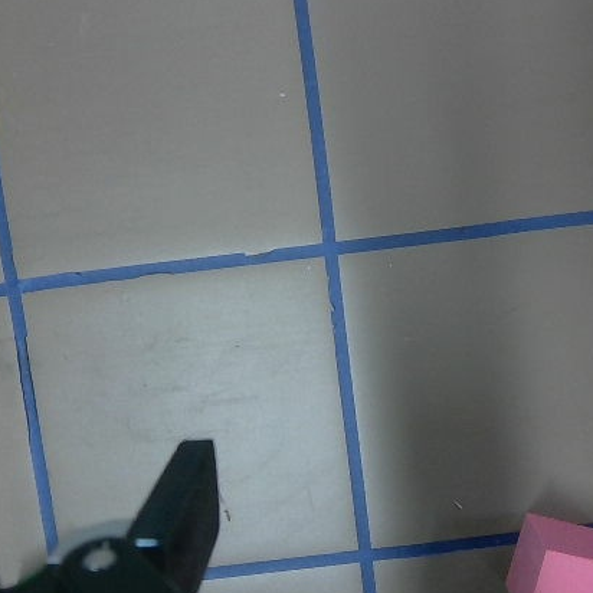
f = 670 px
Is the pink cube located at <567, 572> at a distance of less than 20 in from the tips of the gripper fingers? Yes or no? Yes
